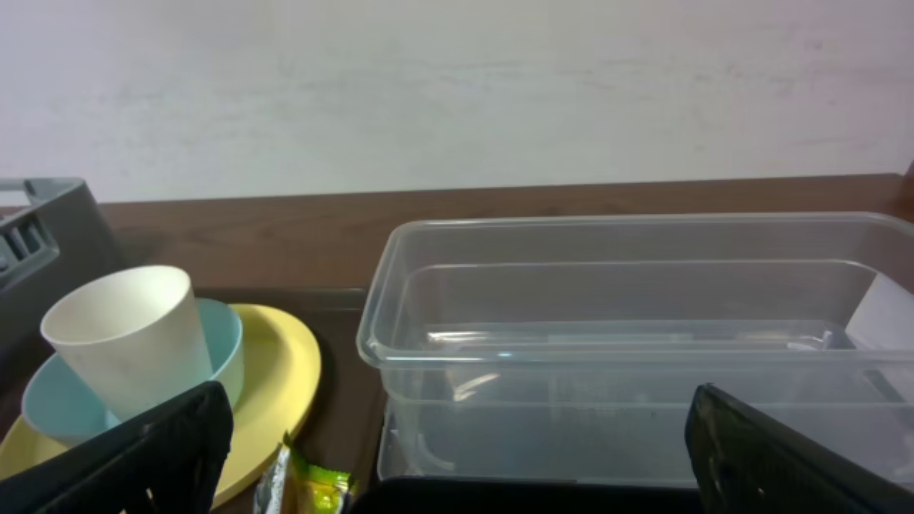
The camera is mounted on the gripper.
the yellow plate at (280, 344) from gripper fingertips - 285 mm
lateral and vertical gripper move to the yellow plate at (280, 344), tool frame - Left 131 mm and down 134 mm
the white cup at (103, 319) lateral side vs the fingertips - Left
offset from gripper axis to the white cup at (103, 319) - Left 214 mm and down 81 mm
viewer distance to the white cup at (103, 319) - 280 mm
